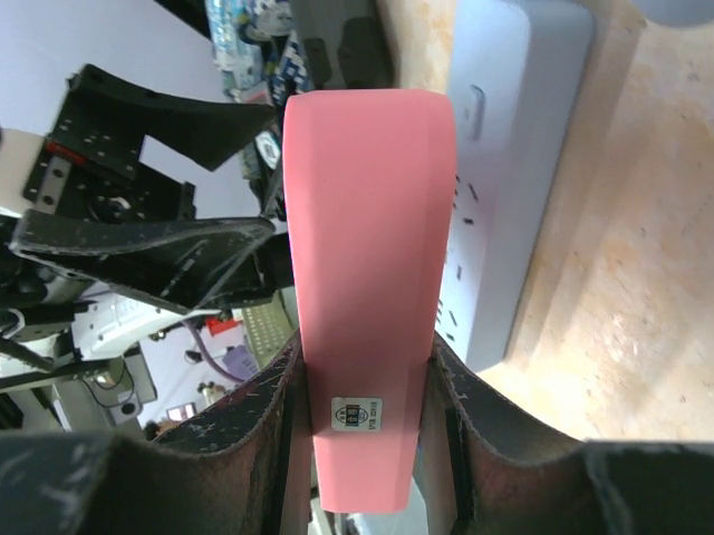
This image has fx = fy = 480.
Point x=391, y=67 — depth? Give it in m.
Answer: about 0.284 meters
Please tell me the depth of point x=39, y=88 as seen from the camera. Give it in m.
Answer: about 0.628 meters
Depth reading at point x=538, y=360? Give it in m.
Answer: about 0.221 meters
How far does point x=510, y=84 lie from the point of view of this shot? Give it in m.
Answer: about 0.152 meters
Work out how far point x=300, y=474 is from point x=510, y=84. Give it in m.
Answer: about 0.129 meters
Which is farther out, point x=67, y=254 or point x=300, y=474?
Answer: point x=67, y=254
